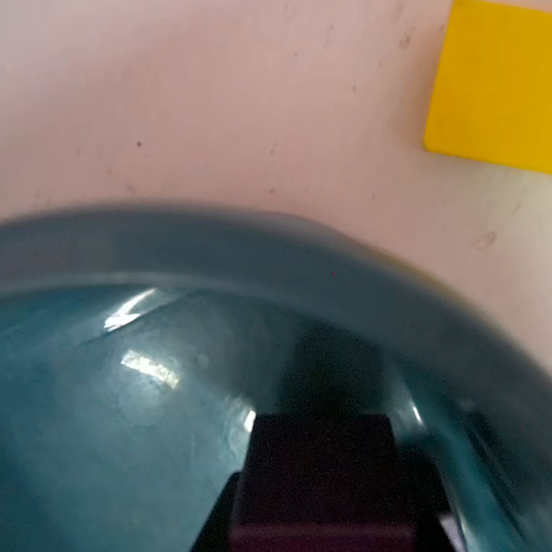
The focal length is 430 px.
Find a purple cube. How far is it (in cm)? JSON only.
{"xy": [324, 527], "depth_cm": 7.0}
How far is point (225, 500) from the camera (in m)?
0.082
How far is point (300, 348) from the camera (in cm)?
10.2
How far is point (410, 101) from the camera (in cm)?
9.0
